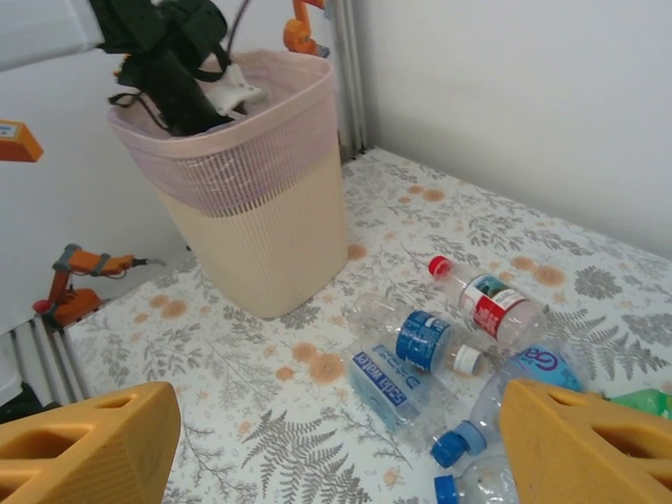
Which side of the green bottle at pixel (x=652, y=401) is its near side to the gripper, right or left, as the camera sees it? left
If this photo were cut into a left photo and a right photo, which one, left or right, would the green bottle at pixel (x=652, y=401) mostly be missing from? left
